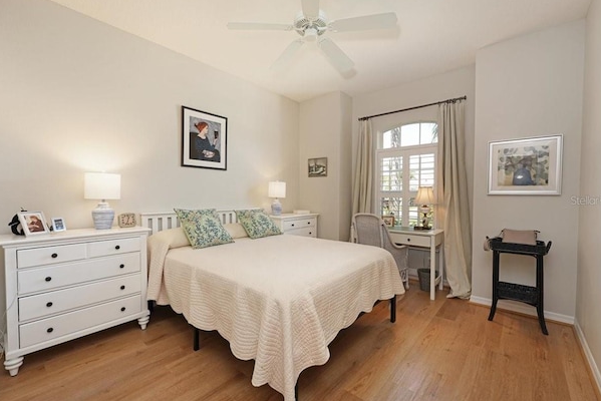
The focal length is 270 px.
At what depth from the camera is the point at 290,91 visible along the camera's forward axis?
429 cm

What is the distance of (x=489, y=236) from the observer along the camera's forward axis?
3.02 metres

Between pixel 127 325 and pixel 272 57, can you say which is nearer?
pixel 127 325

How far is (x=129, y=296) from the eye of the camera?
2.37 m

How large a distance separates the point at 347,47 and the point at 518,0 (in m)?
1.49

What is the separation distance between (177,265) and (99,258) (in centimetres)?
61

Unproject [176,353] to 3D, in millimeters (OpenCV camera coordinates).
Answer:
(-971, 1192, 2088)

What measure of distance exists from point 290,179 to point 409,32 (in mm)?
2682

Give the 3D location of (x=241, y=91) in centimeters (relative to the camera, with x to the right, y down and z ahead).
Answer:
(-85, -155, 382)

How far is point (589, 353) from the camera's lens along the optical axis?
1.97 metres

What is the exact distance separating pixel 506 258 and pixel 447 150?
1432mm

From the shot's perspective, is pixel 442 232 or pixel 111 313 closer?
pixel 111 313

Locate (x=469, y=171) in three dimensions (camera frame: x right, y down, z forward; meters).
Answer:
(2.16, -0.37, 3.44)

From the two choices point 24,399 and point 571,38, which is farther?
point 571,38

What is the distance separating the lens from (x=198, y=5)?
2.31 metres

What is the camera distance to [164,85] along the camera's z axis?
3023 mm

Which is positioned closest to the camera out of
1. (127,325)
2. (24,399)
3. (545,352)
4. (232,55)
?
(24,399)

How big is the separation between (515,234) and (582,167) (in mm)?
801

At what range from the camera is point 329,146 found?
438 cm

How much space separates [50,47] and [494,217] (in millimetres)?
4602

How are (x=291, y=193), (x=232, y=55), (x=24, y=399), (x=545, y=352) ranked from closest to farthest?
(x=24, y=399), (x=545, y=352), (x=232, y=55), (x=291, y=193)

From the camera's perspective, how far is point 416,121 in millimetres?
3914

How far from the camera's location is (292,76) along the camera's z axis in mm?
3717
